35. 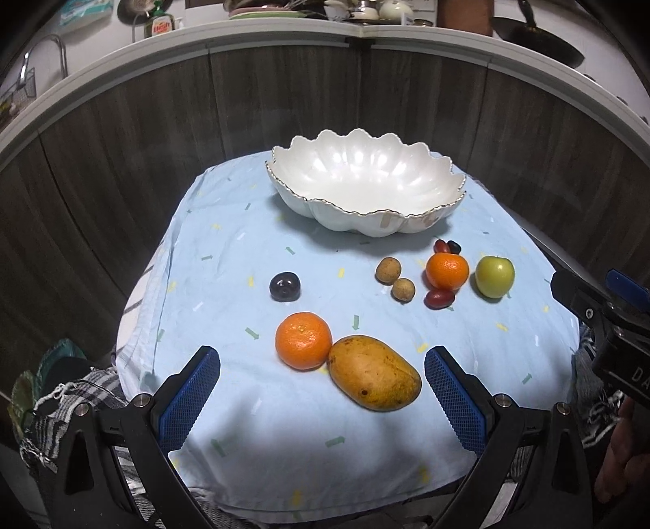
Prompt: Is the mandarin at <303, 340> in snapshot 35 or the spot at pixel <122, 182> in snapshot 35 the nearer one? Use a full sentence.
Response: Of the spot at pixel <122, 182> in snapshot 35 and the mandarin at <303, 340> in snapshot 35, the one nearer the lens is the mandarin at <303, 340> in snapshot 35.

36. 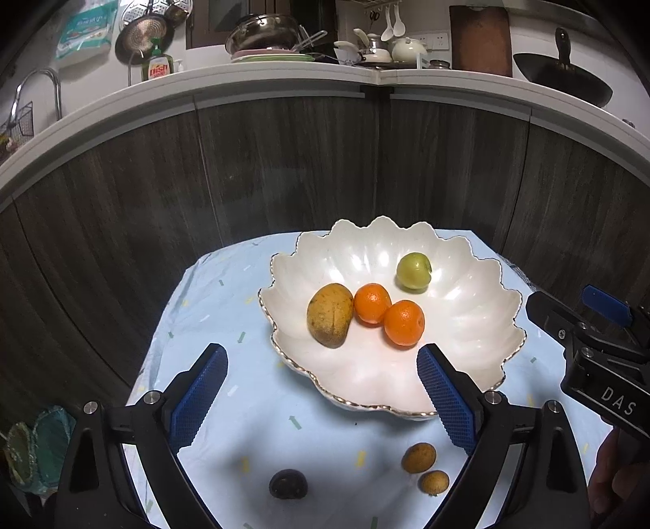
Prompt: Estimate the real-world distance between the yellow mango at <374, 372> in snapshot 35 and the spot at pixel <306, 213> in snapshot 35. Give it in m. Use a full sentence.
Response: A straight line from the yellow mango at <374, 372> in snapshot 35 to the spot at pixel <306, 213> in snapshot 35 would be 0.194 m long.

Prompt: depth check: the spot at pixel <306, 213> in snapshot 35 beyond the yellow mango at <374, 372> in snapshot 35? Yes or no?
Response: Yes.

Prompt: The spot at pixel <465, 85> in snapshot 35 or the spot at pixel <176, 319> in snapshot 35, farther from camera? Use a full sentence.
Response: From the camera's viewpoint, the farther of the spot at pixel <465, 85> in snapshot 35 and the spot at pixel <176, 319> in snapshot 35 is the spot at pixel <465, 85> in snapshot 35.

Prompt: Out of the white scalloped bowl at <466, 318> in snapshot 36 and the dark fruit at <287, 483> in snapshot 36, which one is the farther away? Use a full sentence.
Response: Seen from the camera, of the white scalloped bowl at <466, 318> in snapshot 36 and the dark fruit at <287, 483> in snapshot 36 the further one is the white scalloped bowl.

